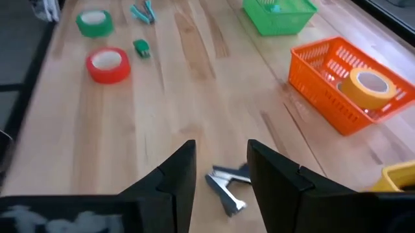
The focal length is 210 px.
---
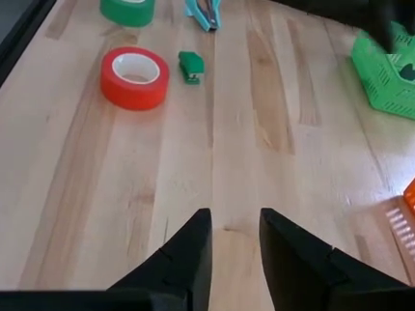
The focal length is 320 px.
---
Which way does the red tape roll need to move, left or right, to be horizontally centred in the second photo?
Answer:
right
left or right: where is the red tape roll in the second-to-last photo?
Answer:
left
